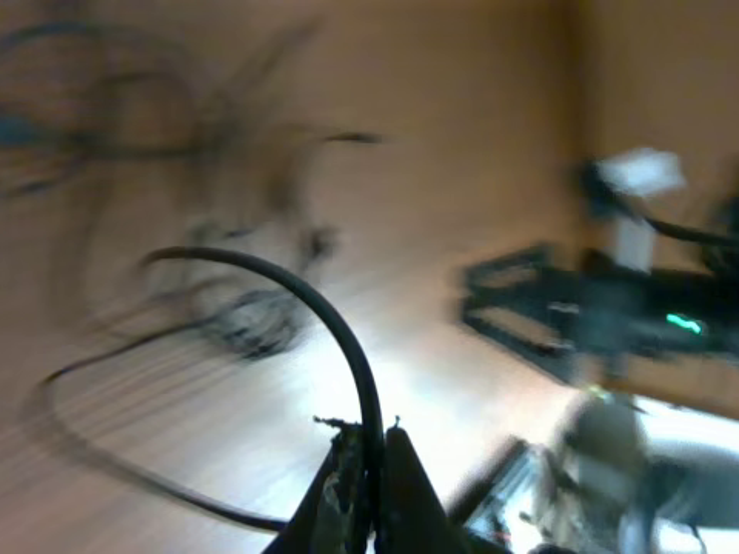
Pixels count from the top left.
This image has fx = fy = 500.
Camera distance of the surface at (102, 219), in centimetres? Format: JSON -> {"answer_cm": 31.6}
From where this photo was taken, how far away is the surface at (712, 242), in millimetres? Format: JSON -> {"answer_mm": 293}
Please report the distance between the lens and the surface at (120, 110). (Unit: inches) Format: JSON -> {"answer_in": 12.5}
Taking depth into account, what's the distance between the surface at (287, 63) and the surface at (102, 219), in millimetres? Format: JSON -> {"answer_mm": 190}
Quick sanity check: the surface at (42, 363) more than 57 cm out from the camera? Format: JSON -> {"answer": false}
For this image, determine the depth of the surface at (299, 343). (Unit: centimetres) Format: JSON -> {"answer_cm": 43.3}
